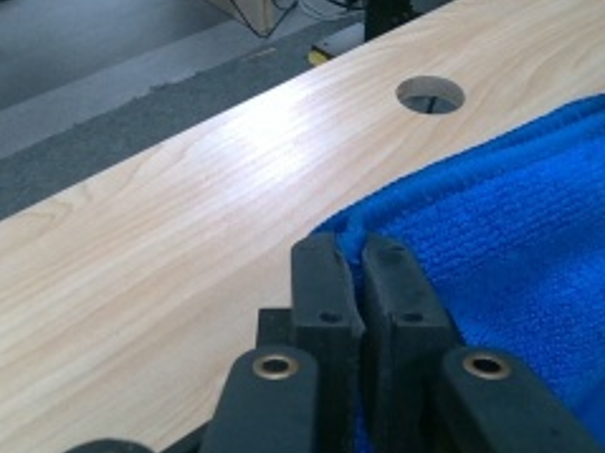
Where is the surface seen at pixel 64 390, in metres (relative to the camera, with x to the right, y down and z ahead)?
(-0.111, 0.077, 0.249)

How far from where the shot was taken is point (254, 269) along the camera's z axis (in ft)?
0.97

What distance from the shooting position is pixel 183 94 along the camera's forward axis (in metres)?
1.45

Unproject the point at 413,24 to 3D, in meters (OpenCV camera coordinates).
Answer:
(0.095, -0.174, 0.480)

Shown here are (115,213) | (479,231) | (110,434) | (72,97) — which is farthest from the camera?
(72,97)

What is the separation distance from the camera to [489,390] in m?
0.06

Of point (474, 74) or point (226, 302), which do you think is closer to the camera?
point (226, 302)

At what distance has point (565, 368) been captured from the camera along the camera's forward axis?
0.14m

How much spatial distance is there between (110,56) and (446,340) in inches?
66.75

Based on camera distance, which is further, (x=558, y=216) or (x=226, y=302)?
(x=226, y=302)

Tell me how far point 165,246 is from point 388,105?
0.19 m

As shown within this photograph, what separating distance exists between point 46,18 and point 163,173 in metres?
1.69

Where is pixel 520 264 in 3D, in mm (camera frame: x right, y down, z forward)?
(52, 9, 132)

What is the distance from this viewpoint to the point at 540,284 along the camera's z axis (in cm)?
13.6

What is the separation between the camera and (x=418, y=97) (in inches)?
16.00

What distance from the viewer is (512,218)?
13.2 centimetres

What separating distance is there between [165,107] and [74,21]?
59.6cm

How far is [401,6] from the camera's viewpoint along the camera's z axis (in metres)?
1.52

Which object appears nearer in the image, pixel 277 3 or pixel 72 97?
pixel 72 97

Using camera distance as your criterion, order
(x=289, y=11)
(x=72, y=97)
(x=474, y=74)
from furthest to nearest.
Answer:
1. (x=289, y=11)
2. (x=72, y=97)
3. (x=474, y=74)

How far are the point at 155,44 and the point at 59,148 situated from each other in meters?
0.51

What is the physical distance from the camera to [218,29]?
169.5 centimetres

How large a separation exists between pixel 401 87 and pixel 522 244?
30.3cm
